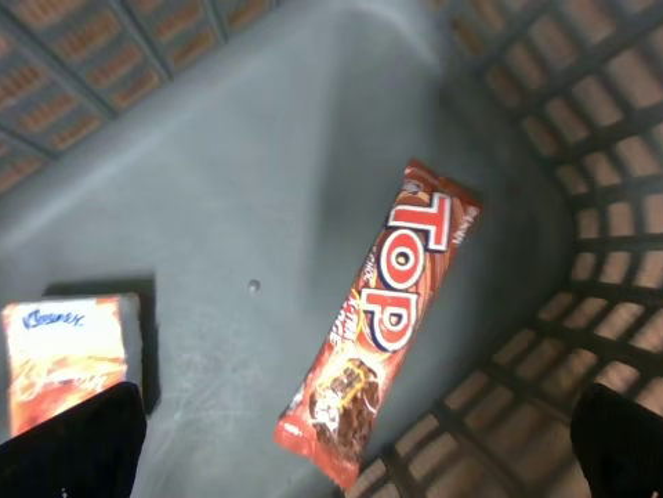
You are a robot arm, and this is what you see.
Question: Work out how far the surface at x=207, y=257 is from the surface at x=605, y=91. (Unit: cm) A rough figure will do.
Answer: 22

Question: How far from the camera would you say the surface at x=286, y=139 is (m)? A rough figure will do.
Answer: 0.26

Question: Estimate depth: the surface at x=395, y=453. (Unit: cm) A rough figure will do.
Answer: 23

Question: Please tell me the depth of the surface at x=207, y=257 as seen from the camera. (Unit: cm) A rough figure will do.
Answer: 25

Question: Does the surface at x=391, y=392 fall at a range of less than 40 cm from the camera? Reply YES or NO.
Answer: YES

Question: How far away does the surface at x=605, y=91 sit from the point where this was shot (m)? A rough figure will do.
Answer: 0.20

